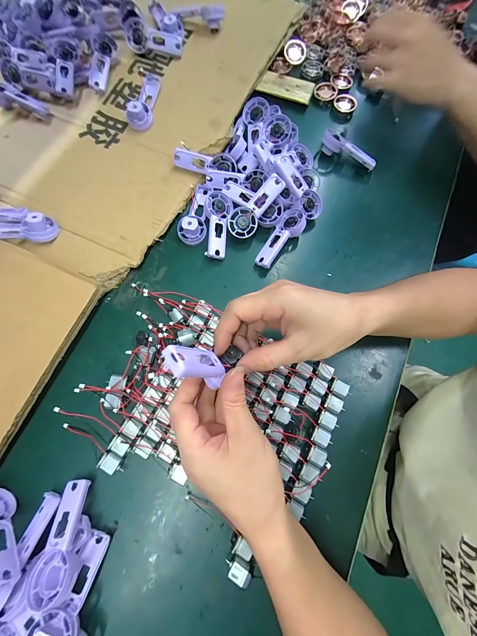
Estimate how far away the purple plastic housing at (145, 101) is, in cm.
40.9
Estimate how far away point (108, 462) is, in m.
0.278
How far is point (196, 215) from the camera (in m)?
0.360
